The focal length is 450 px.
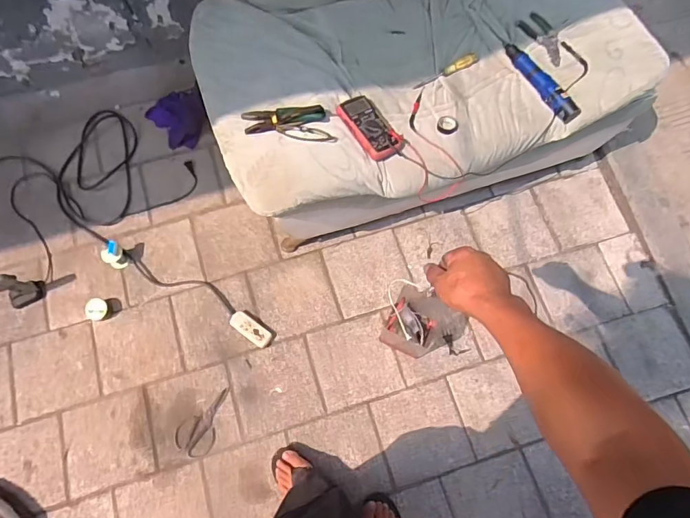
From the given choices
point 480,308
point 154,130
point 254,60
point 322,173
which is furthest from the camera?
point 154,130

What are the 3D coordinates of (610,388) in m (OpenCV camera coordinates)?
(0.230, 0.112, 0.393)

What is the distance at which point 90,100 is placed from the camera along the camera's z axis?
61.96 inches

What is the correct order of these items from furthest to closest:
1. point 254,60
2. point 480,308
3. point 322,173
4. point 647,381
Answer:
1. point 647,381
2. point 254,60
3. point 322,173
4. point 480,308

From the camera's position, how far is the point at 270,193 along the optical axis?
3.478 feet

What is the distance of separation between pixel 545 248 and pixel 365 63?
78.6 centimetres

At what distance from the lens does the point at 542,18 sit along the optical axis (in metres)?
1.200

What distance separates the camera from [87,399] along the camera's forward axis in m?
1.334

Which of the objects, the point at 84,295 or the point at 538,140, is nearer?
the point at 538,140

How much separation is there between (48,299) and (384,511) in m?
1.181

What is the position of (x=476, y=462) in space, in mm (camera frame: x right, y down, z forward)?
(371, 576, 1282)

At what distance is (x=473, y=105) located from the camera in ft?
3.897

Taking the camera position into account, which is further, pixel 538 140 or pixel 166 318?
pixel 166 318

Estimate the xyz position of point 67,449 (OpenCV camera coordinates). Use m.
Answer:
(-0.792, 0.542, 1.285)

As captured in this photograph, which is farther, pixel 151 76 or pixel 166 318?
pixel 151 76

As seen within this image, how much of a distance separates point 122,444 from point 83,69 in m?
1.208

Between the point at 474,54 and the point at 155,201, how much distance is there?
107.6cm

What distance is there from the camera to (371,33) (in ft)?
4.002

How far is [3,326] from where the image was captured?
4.528 ft

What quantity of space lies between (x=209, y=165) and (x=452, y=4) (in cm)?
87.3

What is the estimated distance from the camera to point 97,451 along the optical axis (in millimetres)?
1289

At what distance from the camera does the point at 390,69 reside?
1220 mm

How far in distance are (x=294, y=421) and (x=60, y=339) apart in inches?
29.75
